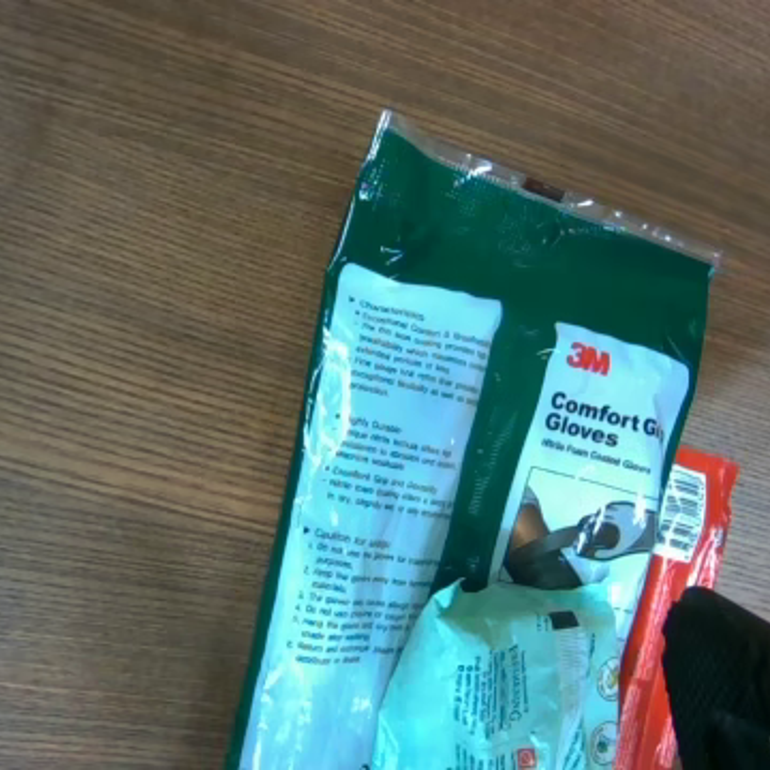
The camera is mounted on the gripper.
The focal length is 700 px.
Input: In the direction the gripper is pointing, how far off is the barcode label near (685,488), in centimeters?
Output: about 12.8 cm
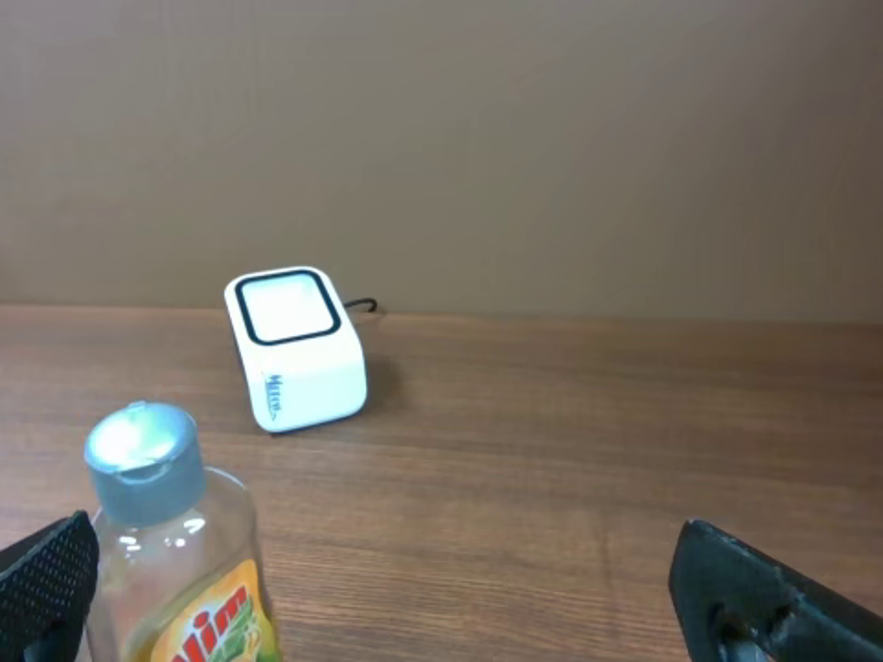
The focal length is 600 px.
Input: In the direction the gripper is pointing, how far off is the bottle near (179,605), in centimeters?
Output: about 5.7 cm
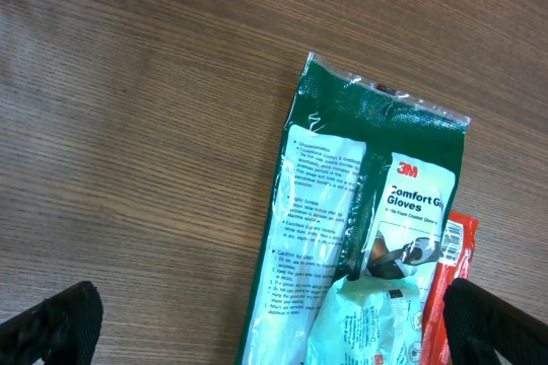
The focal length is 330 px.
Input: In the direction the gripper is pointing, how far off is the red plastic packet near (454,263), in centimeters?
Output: about 11.8 cm
